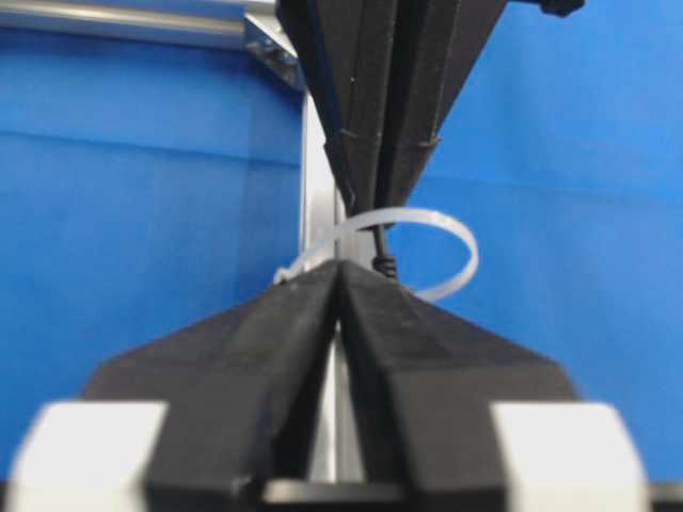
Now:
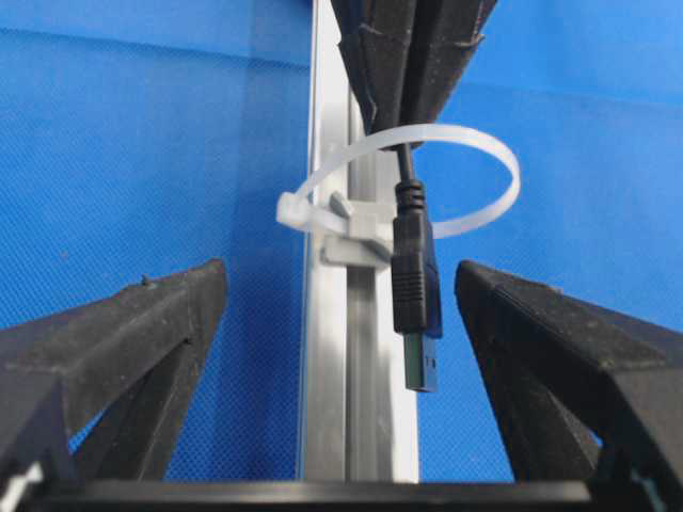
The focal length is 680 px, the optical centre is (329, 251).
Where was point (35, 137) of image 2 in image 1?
[64, 225]
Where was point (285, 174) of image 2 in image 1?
[280, 255]
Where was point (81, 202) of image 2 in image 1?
[104, 280]
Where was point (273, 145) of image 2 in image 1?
[270, 231]
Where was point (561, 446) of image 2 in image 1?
on the gripper
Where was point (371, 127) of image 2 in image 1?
[351, 211]
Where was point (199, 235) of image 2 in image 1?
[206, 307]
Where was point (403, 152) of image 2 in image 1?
[378, 231]
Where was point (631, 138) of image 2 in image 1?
[579, 222]
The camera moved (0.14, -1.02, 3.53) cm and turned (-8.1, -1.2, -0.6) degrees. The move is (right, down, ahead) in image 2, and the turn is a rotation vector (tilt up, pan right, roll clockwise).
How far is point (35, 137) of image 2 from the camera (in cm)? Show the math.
Match in image 1: (64, 225)
Lens distortion: small
Without the rotation = (64, 225) rotated by (8.1, 1.2, 0.6) degrees = (77, 125)
Shift in x = 77 - 35 = 42 px
Pixels from centre = 77 - 329 = -252 px
Depth = (focal length × move right - pixels from centre × move ahead) / shift = (680 × 0.14 - (-252) × 3.53) / 42 = (95.2 - (-889.56)) / 42 = 984.76 / 42 = 23.4 cm
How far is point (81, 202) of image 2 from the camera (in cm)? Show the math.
Match in image 1: (104, 280)
Lens distortion: small
Without the rotation = (104, 280) rotated by (8.1, 1.2, 0.6) degrees = (119, 181)
Shift in x = 119 - 81 = 38 px
Pixels from centre = 119 - 329 = -210 px
Depth = (focal length × move right - pixels from centre × move ahead) / shift = (680 × 0.14 - (-210) × 3.53) / 38 = (95.2 - (-741.3)) / 38 = 836.5 / 38 = 22.0 cm
